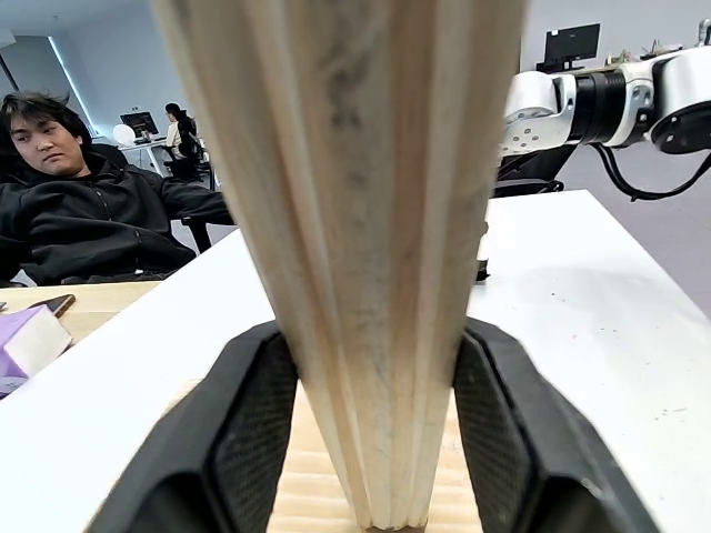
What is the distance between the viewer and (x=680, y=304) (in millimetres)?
304

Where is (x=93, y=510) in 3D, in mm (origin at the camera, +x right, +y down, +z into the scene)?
(-170, 135, 207)

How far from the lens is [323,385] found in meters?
0.087

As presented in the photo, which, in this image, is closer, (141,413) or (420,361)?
(420,361)

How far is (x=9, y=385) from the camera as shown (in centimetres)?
31.1

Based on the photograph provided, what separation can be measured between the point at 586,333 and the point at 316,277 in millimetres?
296

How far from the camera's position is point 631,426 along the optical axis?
0.700 feet

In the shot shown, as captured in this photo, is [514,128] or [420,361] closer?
[420,361]

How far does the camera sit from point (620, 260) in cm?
37.4

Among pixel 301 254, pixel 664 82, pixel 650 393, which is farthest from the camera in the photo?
pixel 664 82

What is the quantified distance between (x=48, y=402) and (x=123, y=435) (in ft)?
0.331

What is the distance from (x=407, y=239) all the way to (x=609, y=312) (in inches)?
12.71

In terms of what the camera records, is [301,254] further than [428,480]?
No

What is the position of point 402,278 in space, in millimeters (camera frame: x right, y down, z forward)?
(7, -3, 64)

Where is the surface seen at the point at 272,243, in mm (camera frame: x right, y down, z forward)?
(-17, -9, 62)

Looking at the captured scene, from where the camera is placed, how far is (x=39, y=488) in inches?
8.74

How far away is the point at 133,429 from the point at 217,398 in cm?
26.1

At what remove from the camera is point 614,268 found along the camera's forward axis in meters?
0.361

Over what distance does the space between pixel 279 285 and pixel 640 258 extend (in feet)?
1.463

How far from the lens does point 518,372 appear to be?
6.5 centimetres

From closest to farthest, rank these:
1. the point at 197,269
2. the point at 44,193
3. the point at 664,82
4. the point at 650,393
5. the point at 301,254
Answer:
the point at 301,254 → the point at 650,393 → the point at 664,82 → the point at 197,269 → the point at 44,193

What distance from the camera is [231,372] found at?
0.220 ft

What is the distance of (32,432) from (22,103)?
103.6 centimetres
